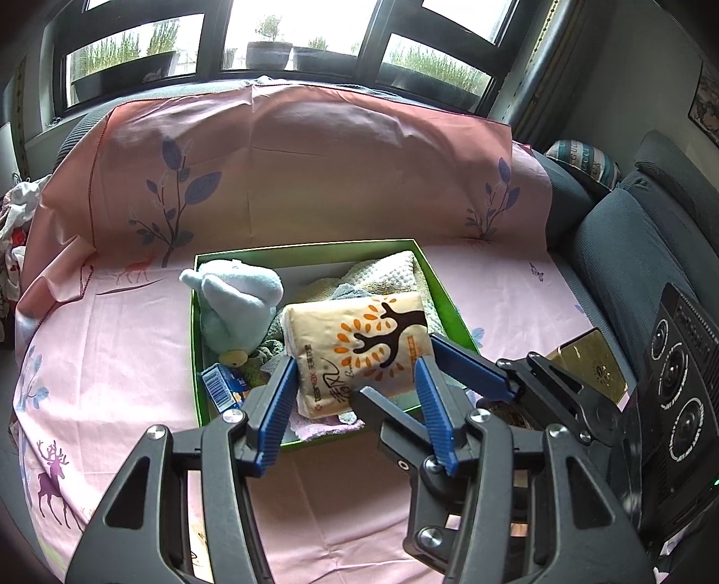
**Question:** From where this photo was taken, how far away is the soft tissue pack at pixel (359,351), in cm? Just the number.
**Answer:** 12

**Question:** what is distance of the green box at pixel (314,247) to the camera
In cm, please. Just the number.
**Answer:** 30

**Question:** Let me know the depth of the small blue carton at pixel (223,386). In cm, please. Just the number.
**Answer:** 20

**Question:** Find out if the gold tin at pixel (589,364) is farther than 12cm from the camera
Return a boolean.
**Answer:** True

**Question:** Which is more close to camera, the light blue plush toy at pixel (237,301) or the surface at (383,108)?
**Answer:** light blue plush toy at pixel (237,301)

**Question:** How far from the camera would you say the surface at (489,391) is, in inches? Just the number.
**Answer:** 5

